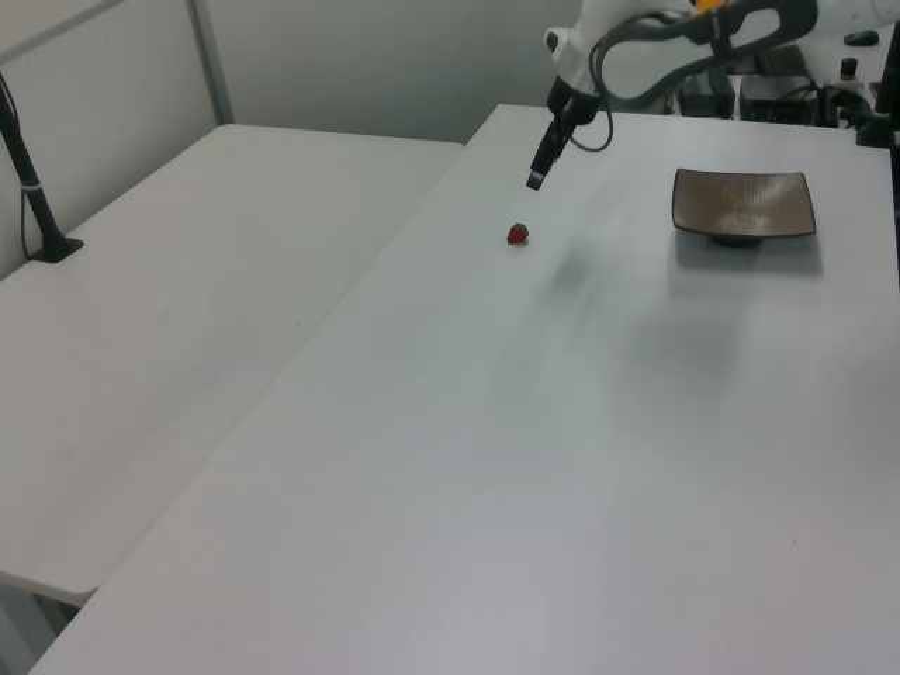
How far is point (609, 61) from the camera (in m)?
1.034
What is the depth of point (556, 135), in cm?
121.4
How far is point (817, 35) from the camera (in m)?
0.943
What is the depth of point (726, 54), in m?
0.969
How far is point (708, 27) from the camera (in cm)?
96.6
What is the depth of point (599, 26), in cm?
110.9
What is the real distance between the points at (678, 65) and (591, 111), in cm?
22.2
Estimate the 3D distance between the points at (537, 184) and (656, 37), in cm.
32.6
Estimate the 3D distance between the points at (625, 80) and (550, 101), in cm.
20.7
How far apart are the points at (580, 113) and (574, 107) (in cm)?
1.2
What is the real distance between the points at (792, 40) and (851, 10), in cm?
6.3
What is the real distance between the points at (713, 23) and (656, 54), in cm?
7.2
